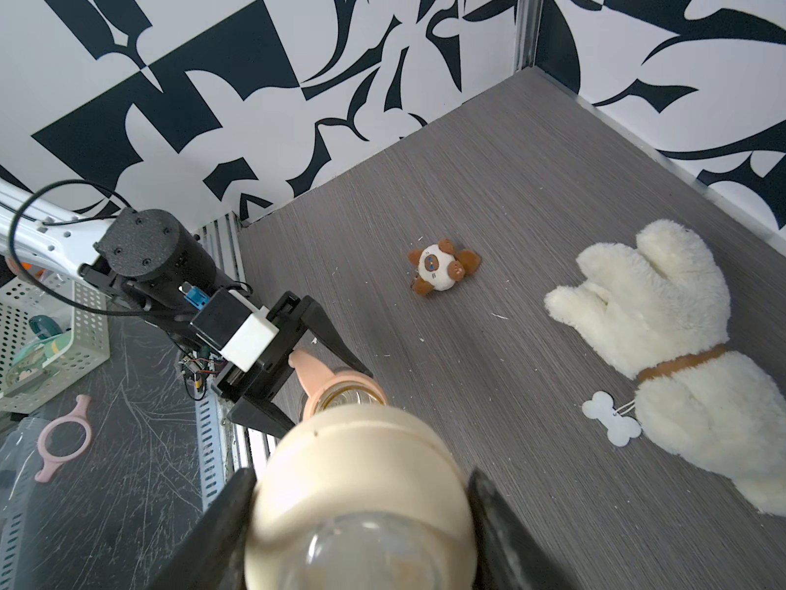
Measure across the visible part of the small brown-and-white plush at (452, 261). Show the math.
Real span ~ 10.0 cm
Edges: (418, 273), (476, 253)
Apparent span = sqrt((476 - 418)**2 + (273 - 253)**2) = 61 px
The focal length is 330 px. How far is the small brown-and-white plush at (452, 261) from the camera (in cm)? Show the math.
Distance = focal length * real span / apparent span = 330 * 10.0 / 61 = 54.1 cm
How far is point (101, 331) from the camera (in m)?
0.678
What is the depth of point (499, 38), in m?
0.684
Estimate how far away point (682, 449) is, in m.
0.295
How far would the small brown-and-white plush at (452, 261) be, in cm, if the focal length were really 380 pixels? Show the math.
Distance = focal length * real span / apparent span = 380 * 10.0 / 61 = 62.3 cm
